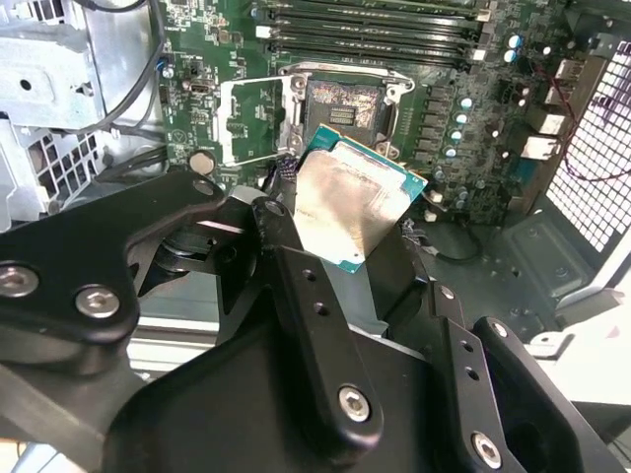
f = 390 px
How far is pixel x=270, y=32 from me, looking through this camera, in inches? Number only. 10.3
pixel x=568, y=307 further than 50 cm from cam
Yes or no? No.
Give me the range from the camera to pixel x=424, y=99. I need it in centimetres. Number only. 30.0
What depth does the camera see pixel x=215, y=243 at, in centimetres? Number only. 10.6
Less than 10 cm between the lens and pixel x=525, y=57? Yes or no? No.
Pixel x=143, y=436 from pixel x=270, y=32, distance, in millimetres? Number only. 267
